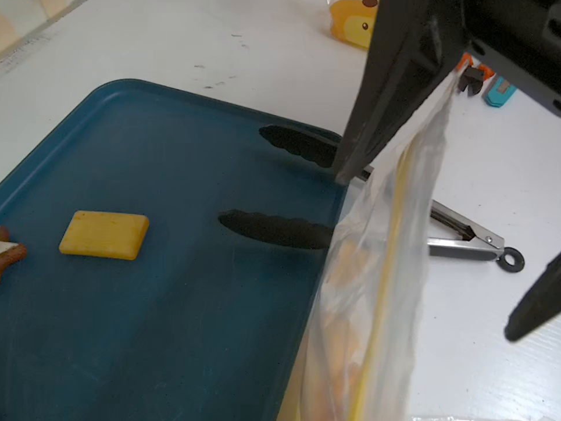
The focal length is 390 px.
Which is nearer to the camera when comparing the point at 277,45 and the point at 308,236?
the point at 308,236

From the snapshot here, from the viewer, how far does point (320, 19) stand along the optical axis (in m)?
0.520

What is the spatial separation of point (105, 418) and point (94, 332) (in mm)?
56

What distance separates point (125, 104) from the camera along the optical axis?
1.398 ft

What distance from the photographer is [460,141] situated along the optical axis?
38.7 centimetres

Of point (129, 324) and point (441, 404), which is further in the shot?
point (129, 324)

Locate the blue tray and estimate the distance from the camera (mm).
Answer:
[156, 396], 262 mm

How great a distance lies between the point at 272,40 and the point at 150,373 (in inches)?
14.81

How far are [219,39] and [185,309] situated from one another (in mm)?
328

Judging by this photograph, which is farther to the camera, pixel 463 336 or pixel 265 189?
pixel 265 189

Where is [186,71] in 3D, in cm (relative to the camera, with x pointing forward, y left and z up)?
(46.1, 9.8, 14.2)

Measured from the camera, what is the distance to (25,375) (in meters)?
0.278

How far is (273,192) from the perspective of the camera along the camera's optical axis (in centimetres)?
35.3

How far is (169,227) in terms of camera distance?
1.104ft

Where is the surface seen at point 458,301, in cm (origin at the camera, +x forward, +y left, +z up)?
(28.8, -14.2, -6.8)

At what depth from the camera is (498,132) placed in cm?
39.3

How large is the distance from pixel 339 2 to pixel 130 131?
0.875 feet

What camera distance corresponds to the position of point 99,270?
12.51 inches
